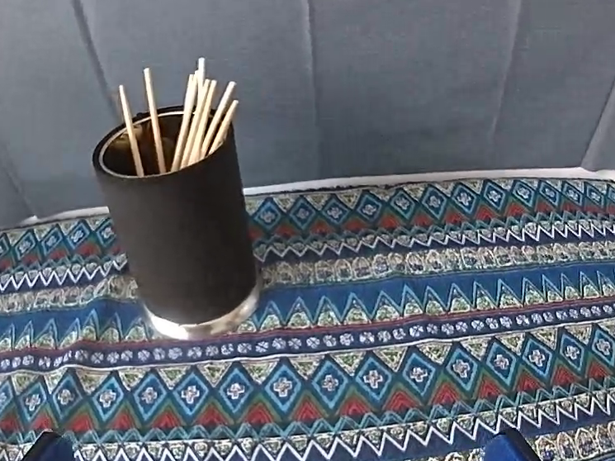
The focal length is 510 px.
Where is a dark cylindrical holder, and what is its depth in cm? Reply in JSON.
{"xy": [180, 226], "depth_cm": 36.1}
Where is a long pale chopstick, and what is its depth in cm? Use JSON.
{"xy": [130, 130], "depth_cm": 38.5}
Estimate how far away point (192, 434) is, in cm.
37.3
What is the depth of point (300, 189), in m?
0.566
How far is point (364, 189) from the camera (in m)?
0.552
